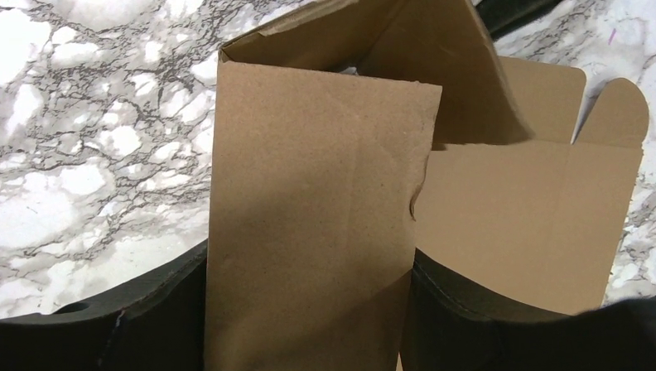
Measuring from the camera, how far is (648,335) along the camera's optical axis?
0.033 meters

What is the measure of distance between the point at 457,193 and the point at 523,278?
10.0cm

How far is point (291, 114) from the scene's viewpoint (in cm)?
9.3

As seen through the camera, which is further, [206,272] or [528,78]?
[528,78]

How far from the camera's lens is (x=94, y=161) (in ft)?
0.878

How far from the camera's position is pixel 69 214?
0.893 feet

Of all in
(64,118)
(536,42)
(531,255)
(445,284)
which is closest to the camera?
(445,284)

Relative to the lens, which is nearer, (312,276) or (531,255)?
(312,276)

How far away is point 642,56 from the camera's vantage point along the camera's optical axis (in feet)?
0.952

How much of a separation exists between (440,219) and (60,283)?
0.311m

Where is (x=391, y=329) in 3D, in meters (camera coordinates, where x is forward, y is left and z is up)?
(0.106, -0.019, -0.043)

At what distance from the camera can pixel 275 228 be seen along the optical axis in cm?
9.8

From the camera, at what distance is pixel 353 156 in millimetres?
96

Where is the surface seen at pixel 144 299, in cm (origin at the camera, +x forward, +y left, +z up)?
(7.9, 4.1, -2.6)

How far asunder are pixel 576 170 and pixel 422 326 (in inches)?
11.03

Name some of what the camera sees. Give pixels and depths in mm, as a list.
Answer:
- tall cardboard wall panel [317,224]: 98 mm

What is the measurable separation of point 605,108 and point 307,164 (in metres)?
0.307

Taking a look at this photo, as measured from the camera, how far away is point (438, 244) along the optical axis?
298mm
